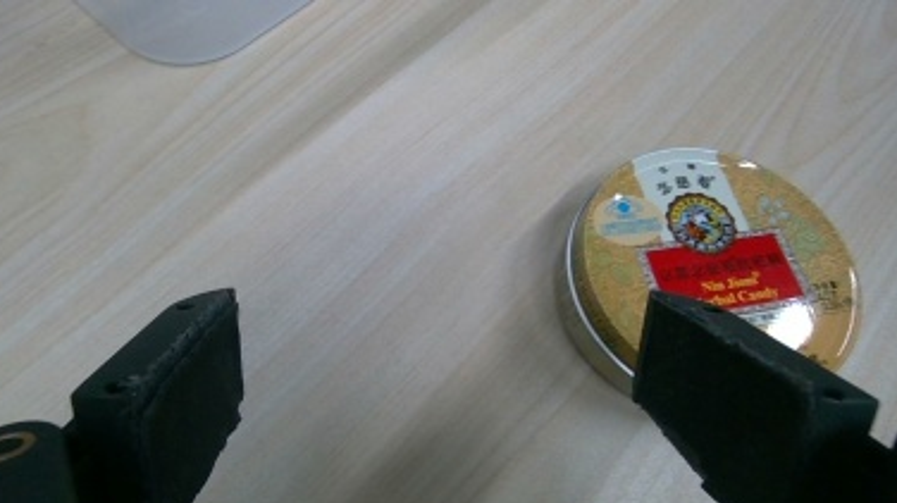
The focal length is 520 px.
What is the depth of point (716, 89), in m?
0.181
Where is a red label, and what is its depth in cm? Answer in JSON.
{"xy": [743, 277], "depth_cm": 12.7}
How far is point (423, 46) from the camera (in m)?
0.184
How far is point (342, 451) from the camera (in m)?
0.134
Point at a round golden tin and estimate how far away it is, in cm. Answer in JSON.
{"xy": [697, 227], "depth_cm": 13.3}
